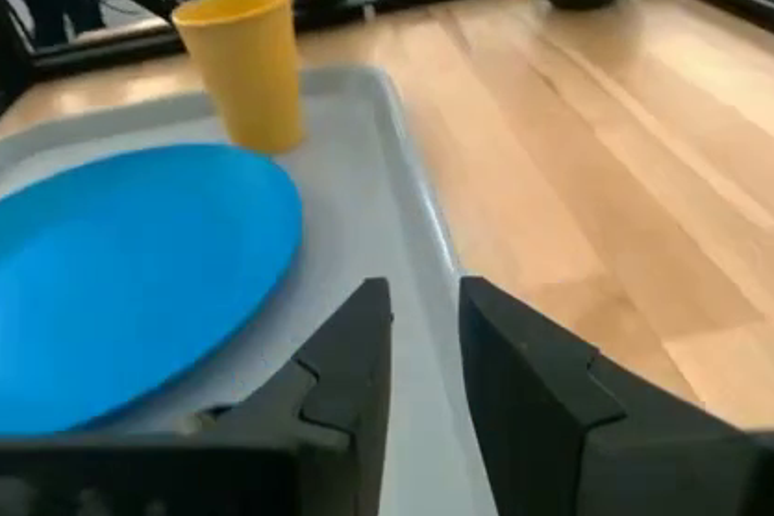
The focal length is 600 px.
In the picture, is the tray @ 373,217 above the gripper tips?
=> Yes.
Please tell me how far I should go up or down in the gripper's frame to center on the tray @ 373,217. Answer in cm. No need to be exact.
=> Shift 9 centimeters down.
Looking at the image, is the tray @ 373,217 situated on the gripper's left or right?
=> Looks like left.
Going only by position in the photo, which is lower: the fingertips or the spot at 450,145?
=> The fingertips are lower in the photo.
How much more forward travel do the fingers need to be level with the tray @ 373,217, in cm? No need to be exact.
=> Close to 26 centimeters.
